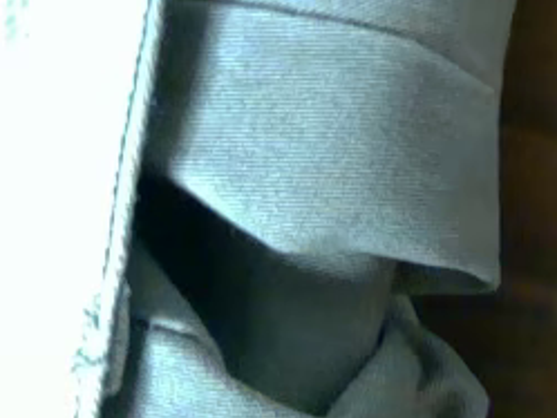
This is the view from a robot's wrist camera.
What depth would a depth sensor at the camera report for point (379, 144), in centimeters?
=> 7.7 cm
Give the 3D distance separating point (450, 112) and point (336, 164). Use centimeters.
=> 1.5 cm
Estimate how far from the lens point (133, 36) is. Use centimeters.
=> 7.2 cm
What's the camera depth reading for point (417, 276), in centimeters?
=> 9.0 cm
